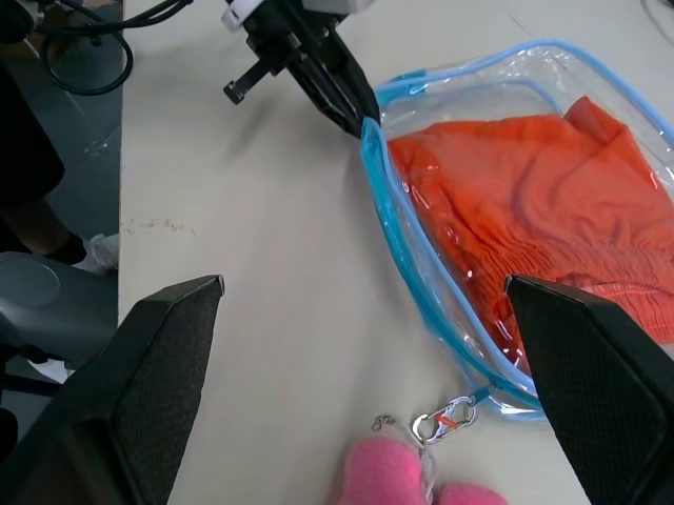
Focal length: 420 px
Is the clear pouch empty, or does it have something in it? It has something in it
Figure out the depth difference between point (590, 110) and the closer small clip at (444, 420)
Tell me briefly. The gap is 10.4 centimetres.
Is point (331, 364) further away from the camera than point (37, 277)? No.
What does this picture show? A clear pouch with blue edging and orange fabric inside lies on a pale table, with a pink fuzzy item near a metal carabiner, black gripper fingers in front, and another black gripper touching the pouch.
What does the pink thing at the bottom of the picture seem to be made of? It seems to be made of soft, fuzzy plush fabric.
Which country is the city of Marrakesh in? Morocco
